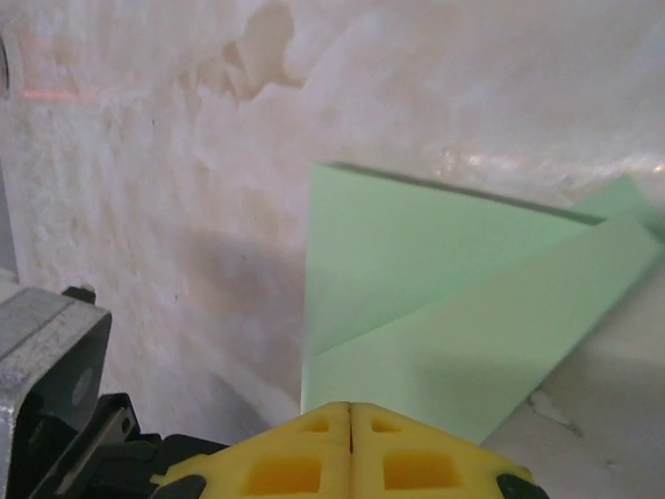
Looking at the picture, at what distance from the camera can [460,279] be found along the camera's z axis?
0.350ft

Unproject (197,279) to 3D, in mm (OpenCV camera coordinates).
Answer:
(-60, 13, 204)

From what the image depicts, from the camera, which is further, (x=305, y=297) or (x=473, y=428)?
(x=305, y=297)

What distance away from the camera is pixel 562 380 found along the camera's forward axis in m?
0.090

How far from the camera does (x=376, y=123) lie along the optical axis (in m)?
0.116

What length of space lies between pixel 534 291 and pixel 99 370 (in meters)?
0.124

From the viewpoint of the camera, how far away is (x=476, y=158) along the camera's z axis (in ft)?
0.319

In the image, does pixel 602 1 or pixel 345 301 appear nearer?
pixel 602 1

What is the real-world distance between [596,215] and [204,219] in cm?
14.9

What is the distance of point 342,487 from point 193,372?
0.177m

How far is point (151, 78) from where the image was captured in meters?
0.208

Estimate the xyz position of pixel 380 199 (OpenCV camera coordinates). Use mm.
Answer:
(12, -13, 118)

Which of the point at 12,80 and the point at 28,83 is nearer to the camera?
the point at 28,83

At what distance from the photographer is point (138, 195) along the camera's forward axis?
0.239 meters

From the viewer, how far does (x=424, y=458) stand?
70 millimetres

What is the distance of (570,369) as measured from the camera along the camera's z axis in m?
0.089

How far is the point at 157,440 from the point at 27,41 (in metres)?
0.337
